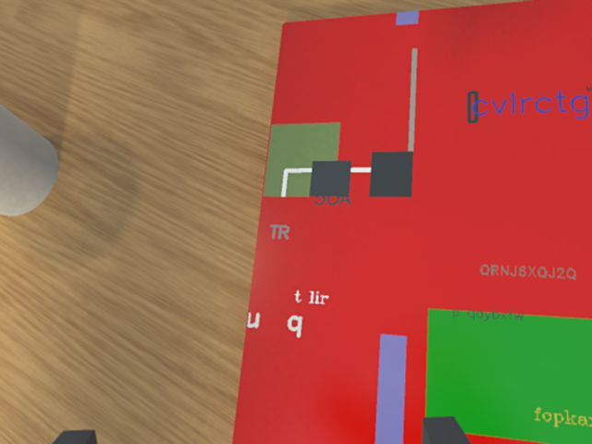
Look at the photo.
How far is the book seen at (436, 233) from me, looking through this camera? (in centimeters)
Approx. 18.9 centimeters

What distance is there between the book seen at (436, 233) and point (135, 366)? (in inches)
Approx. 5.8 inches

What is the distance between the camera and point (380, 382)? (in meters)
Approx. 0.180 meters

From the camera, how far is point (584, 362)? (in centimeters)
Approx. 16.2 centimeters

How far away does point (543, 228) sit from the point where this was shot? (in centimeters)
Approx. 17.8 centimeters

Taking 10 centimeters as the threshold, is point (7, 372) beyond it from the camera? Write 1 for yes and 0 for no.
1

